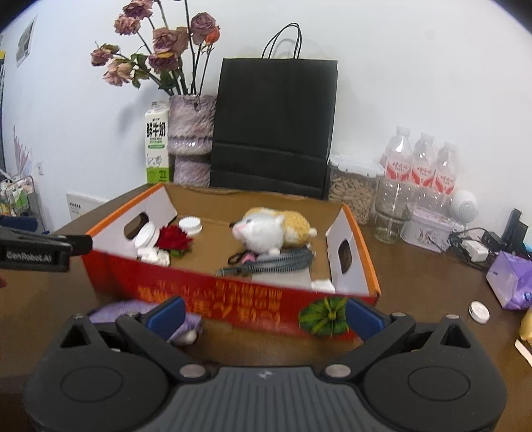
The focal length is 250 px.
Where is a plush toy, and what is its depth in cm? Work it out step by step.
Location: (261, 231)
Edges: (232, 232), (283, 234)
Apparent span = √((283 - 232)² + (234 - 232)²) = 51 px
True span ≈ 6.0 cm
Depth = focal length × true span / apparent span = 250 × 6.0 / 51 = 29.4 cm
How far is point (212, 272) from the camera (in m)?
0.321
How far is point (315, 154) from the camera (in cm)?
45.4
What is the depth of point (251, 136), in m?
0.485
